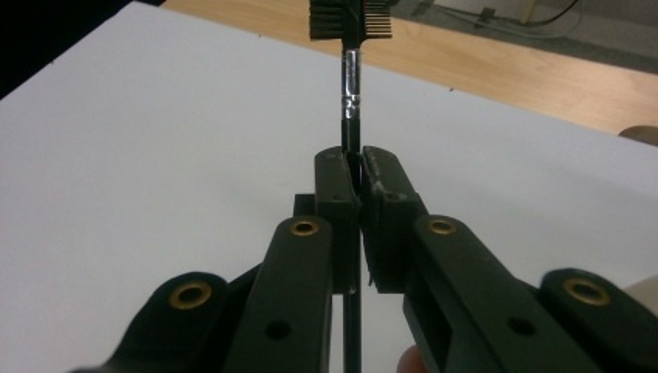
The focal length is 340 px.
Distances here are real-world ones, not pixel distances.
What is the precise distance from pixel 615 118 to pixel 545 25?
1387 millimetres

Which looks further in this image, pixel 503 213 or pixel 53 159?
pixel 53 159

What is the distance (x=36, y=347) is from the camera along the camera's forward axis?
0.687 feet

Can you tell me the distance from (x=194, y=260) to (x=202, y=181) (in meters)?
0.064

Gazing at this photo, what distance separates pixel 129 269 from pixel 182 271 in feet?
0.129

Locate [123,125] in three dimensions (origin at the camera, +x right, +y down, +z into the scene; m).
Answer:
(-0.187, -0.056, 0.306)

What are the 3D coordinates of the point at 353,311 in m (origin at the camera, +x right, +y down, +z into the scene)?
(0.007, 0.037, 0.100)

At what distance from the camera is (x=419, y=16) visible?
1.496 m

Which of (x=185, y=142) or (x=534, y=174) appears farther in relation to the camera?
(x=185, y=142)

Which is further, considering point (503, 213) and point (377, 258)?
point (503, 213)

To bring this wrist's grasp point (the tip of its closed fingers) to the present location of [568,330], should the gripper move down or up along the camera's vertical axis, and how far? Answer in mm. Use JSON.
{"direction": "down", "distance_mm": 17}

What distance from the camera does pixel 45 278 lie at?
23.4 centimetres

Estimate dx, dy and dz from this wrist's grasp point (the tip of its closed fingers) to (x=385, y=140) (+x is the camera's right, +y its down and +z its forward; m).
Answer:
(0.035, -0.041, 0.145)

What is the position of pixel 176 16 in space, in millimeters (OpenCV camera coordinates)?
(-176, -196, 387)

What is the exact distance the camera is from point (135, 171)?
27.5 centimetres

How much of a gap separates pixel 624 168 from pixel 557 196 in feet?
0.162

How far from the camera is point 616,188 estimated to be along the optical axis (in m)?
0.211

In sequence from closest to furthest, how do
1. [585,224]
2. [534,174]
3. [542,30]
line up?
[585,224] → [534,174] → [542,30]

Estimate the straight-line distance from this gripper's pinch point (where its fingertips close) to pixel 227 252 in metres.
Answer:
0.142

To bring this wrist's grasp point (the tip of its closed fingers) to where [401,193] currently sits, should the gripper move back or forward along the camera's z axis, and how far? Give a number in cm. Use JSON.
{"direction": "back", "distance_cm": 3.1}

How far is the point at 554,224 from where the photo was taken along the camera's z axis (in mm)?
205

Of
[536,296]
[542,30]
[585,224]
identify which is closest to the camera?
[536,296]

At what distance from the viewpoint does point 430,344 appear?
0.068m

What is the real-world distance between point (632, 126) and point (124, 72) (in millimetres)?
461

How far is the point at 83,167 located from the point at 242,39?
19.1 centimetres

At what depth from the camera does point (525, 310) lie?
0.174 ft

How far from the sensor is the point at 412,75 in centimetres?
31.5
